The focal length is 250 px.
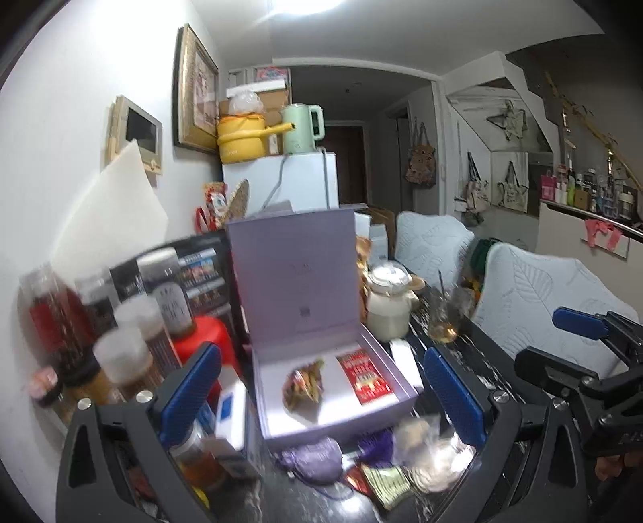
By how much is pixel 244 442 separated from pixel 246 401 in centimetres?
7.3

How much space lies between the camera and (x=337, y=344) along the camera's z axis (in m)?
0.497

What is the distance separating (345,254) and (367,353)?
198mm

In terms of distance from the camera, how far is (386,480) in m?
0.207

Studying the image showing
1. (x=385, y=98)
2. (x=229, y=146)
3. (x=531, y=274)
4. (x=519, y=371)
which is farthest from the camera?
(x=385, y=98)

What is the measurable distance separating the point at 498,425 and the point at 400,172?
3.388 meters

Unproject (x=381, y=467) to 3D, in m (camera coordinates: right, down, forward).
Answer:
(0.077, 0.242, 0.229)

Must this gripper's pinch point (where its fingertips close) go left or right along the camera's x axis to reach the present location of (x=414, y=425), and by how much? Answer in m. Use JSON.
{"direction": "right", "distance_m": 0.125}

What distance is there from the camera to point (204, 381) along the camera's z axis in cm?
9.0

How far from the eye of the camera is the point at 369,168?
3.678 meters

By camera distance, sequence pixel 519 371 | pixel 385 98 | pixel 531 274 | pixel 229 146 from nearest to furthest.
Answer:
pixel 519 371 < pixel 531 274 < pixel 229 146 < pixel 385 98

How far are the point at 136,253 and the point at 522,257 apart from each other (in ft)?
2.801

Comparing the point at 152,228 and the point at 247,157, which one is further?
the point at 247,157

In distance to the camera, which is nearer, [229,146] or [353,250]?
[353,250]

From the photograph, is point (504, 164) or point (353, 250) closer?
point (353, 250)

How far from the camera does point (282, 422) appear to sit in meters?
0.330

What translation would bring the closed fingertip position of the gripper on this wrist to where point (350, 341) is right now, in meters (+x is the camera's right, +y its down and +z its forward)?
(0.063, 0.111, 0.372)

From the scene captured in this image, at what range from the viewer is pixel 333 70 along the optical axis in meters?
1.491

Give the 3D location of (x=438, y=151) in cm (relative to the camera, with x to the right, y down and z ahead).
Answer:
(98.3, -101.1, 170.9)

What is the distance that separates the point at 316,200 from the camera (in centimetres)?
108.0

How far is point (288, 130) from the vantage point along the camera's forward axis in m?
0.878

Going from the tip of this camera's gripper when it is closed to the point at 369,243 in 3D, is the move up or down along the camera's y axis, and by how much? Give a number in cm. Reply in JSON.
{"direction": "up", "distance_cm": 8.8}

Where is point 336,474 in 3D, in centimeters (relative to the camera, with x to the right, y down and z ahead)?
(2.1, 25.0, 23.1)

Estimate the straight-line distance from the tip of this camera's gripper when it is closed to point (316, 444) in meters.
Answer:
0.230

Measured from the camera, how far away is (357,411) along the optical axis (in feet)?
1.120

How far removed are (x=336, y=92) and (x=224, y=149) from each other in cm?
188.1

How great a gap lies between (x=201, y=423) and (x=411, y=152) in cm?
256.9
